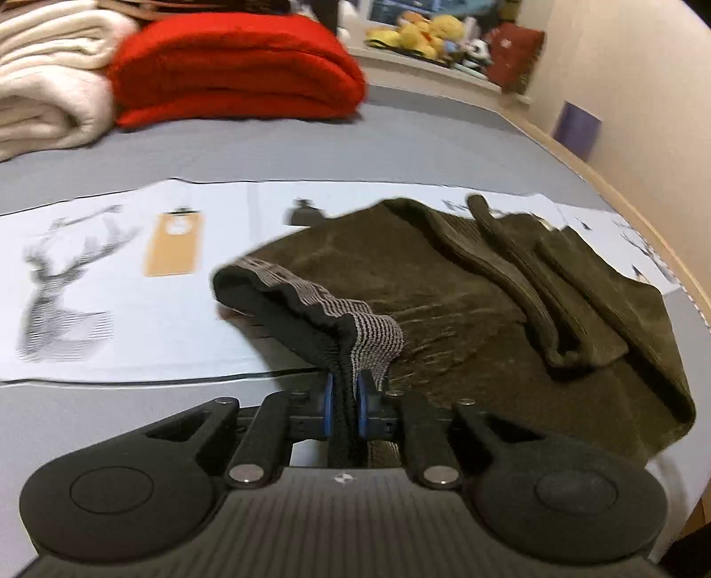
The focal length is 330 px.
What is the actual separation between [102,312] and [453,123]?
1059 millimetres

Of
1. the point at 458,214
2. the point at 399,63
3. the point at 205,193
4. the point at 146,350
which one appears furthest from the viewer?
the point at 399,63

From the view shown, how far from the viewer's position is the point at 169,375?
0.255 meters

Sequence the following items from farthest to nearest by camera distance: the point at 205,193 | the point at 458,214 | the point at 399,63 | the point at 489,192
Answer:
1. the point at 399,63
2. the point at 489,192
3. the point at 458,214
4. the point at 205,193

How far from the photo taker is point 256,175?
50.3 cm

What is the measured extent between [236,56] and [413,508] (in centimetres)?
75.1

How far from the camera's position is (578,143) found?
3.613 ft

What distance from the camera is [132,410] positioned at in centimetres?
22.4

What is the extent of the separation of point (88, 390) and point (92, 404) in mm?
16

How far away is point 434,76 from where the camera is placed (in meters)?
1.146

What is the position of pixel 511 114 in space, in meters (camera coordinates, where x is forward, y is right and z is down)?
(1.225, 0.757, -0.826)

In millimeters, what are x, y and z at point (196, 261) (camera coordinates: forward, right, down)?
(352, -170, -38)

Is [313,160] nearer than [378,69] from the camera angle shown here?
Yes

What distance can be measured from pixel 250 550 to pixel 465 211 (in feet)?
1.880

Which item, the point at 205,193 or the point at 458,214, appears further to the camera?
the point at 458,214

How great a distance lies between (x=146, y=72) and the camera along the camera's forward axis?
0.488m

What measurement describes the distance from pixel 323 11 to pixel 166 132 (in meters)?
0.544

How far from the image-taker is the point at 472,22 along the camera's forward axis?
1.223 m

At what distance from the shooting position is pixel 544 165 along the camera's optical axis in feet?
2.907

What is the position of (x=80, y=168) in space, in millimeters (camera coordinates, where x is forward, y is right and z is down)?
(459, -520, -246)

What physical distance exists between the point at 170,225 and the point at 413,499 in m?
0.430

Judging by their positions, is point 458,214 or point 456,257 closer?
point 456,257

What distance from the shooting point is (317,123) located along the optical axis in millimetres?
711
